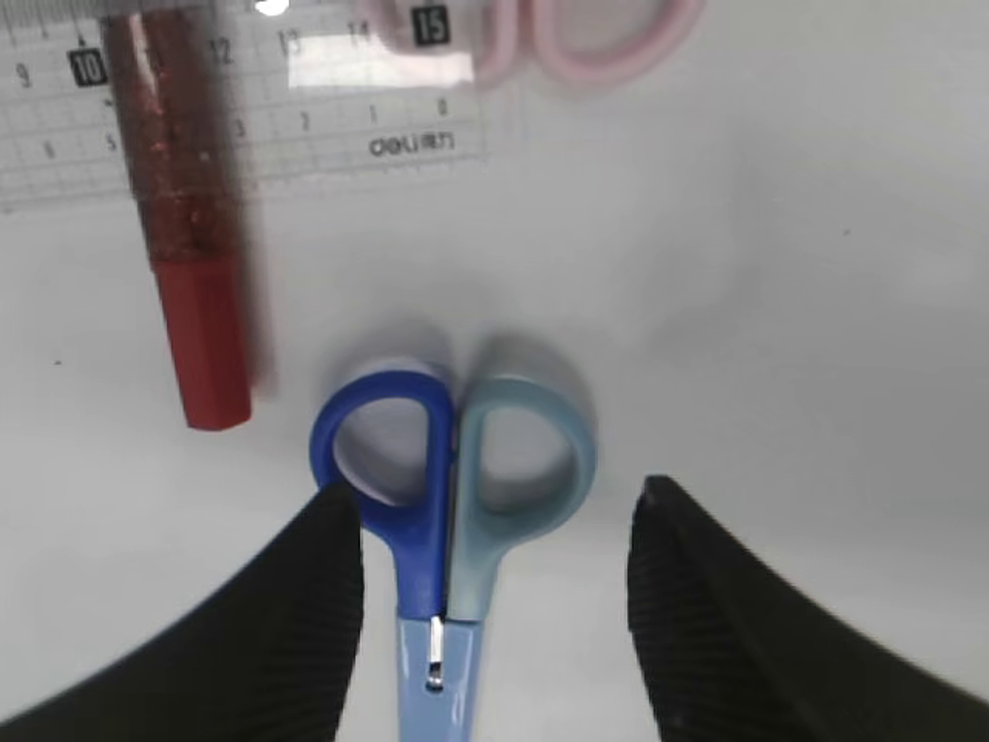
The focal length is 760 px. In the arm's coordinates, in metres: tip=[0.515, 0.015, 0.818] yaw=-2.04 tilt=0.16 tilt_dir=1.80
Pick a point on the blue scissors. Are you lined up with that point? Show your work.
Blue scissors: at (450, 495)
Going straight down, the gripper lands at: (503, 416)
Gap right in the picture ≈ -0.010 m
Gap up in the picture ≈ -0.017 m
Picture right, in the arm's axes = (cos(yaw), sin(yaw)) = (cos(-2.04), sin(-2.04)) = (-0.452, -0.892)
Picture up, in the arm's axes = (-sin(yaw), cos(yaw)) = (0.892, -0.452)
Move = gap right × picture right + gap up × picture up = -0.010 × (-0.452, -0.892) + (-0.017) × (0.892, -0.452) = (-0.011, 0.017) m
New position = tip + move = (0.515, 0.015) + (-0.011, 0.017) = (0.504, 0.032) m
Distance to move = √((-0.011)² + 0.017²) = 0.02025 m
Lined up (within 0.02 m)? 0.02025 ≥ 0.02, so no
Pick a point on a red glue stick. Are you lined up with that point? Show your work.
Red glue stick: at (187, 263)
Going straight down, the gripper lands at: (503, 416)
Gap right in the picture ≈ -0.051 m
Gap up in the picture ≈ 0.031 m
Picture right, in the arm's axes = (cos(yaw), sin(yaw)) = (cos(-2.04), sin(-2.04)) = (-0.452, -0.892)
Picture up, in the arm's axes = (-sin(yaw), cos(yaw)) = (0.892, -0.452)
Move = gap right × picture right + gap up × picture up = -0.051 × (-0.452, -0.892) + 0.031 × (0.892, -0.452) = (0.051, 0.031) m
New position = tip + move = (0.515, 0.015) + (0.051, 0.031) = (0.566, 0.046) m
Distance to move = √(0.051² + 0.031²) = 0.060 m
Lined up (within 0.02 m)? 0.060 ≥ 0.02, so no
